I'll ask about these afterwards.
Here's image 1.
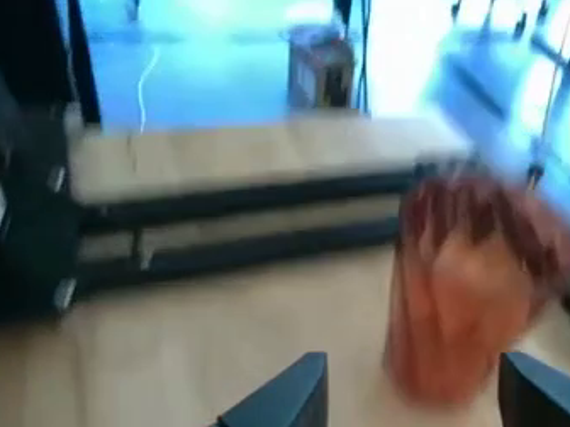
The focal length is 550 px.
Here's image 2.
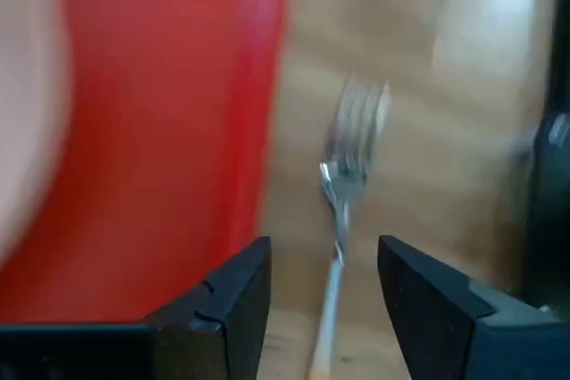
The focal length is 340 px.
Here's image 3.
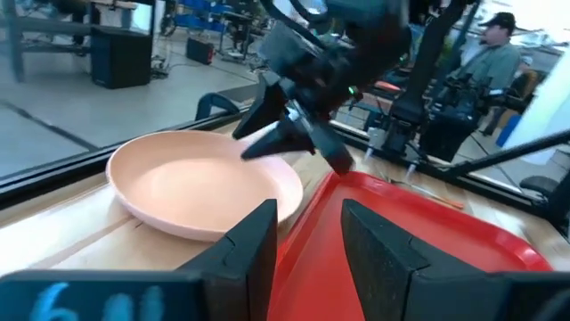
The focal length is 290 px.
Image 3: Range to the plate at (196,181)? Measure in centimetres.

41.8 cm or so.

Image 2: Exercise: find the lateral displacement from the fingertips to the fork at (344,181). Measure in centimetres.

That's 1.7 cm to the right.

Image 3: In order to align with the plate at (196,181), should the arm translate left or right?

I'd say left.

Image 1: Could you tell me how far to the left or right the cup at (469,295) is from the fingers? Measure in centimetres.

3.8 cm to the right or so.

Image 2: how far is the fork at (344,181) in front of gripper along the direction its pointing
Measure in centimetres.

About 8.9 cm along the axis.

